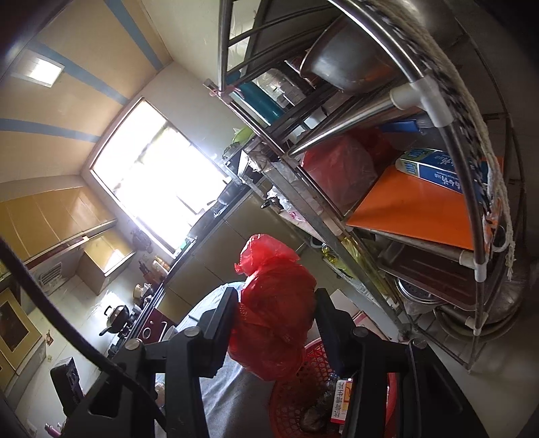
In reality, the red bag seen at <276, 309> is 1.5 inches wide.
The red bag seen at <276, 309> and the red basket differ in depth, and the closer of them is the red bag.
